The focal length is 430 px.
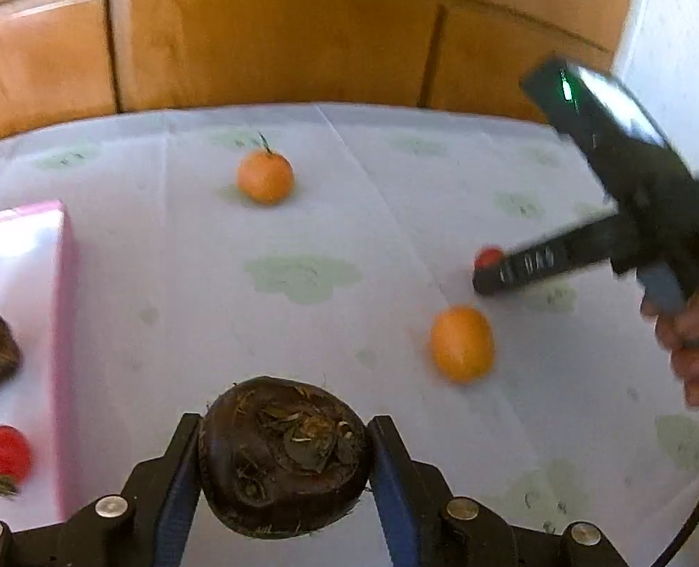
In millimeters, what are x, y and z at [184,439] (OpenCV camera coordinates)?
(-39, 38, 94)

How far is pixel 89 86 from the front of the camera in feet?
1.240

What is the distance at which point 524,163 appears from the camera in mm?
468

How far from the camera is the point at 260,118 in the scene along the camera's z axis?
0.422 metres

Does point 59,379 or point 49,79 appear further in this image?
point 49,79

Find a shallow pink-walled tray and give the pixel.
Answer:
(63,328)

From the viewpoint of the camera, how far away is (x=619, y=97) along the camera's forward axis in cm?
16.1

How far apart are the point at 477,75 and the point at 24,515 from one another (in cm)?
65.9

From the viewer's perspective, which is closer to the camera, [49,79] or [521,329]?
[521,329]

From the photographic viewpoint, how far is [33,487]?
126mm

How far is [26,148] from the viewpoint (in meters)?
0.329

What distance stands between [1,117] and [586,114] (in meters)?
0.547

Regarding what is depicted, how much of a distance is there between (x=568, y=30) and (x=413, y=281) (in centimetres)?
56.6

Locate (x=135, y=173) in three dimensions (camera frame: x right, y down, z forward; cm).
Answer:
(-17.2, -9.4, 31.4)

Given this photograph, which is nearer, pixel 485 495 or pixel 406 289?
pixel 485 495

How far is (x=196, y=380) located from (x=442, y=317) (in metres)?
0.128

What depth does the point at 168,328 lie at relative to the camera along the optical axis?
8.21 inches

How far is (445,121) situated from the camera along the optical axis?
51.3 cm
